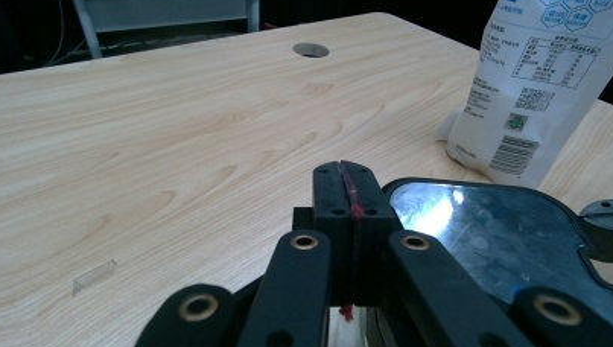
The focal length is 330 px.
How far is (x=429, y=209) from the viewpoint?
0.368 feet

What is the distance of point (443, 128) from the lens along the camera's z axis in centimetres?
33.3

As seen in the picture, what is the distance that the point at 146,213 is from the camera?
0.217 m

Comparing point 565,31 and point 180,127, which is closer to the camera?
point 565,31

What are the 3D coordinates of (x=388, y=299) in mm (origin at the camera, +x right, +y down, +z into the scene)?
(19, 29, 76)

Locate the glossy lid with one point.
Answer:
(501, 241)

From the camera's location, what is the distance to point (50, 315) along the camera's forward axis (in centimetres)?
16.5

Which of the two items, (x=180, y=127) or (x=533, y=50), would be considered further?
(x=180, y=127)

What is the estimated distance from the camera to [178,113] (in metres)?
0.304

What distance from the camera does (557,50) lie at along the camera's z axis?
8.28 inches

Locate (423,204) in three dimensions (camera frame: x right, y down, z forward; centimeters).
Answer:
(4.1, 1.1, 11.5)

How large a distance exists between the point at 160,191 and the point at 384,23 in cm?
49.3

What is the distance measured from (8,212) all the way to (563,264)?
0.928 ft

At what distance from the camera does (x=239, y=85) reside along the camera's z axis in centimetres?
35.3

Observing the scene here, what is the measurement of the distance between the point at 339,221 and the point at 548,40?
217 millimetres

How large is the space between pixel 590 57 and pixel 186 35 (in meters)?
1.600

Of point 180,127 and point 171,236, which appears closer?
point 171,236

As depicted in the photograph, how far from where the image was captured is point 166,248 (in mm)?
199
